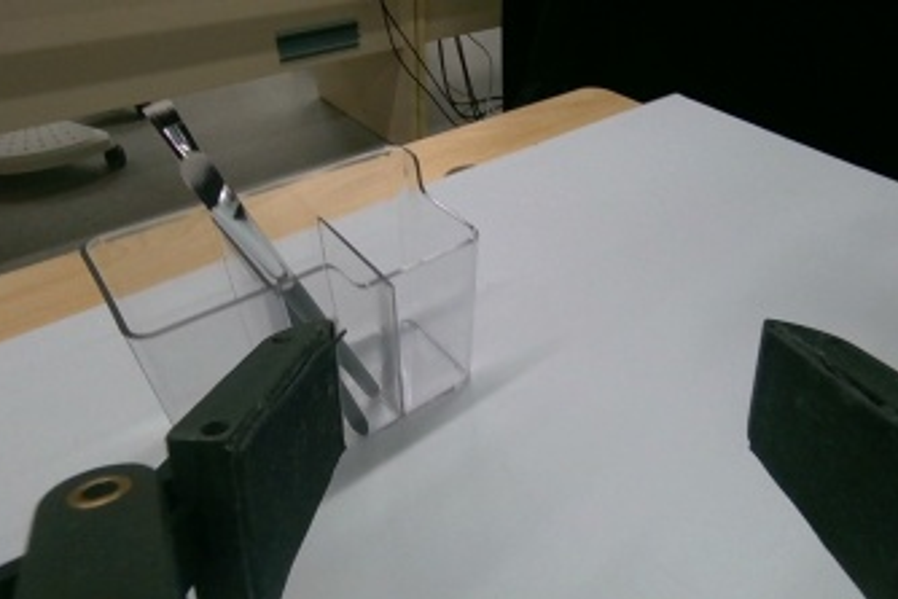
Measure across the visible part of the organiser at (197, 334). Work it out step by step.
Physical size ≈ 12.3 cm
Edges: (141, 362), (474, 259)
Size in pixels = √((474 - 141)² + (362 - 259)²) = 349 px
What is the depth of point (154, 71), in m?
1.20
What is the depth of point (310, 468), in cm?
8.3
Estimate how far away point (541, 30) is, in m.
1.39
